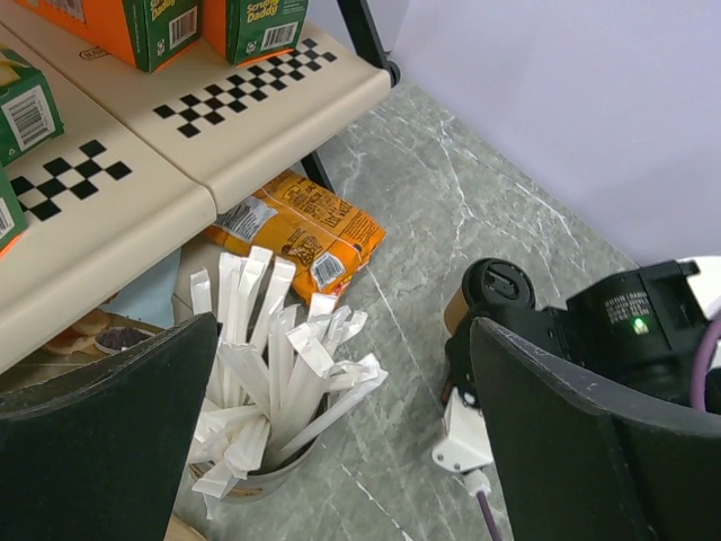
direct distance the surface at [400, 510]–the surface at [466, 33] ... 0.765 m
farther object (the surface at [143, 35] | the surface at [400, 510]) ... the surface at [400, 510]
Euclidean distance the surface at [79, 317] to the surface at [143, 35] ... 0.206 m
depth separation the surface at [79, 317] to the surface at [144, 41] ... 0.070 m
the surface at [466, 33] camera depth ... 0.783 m
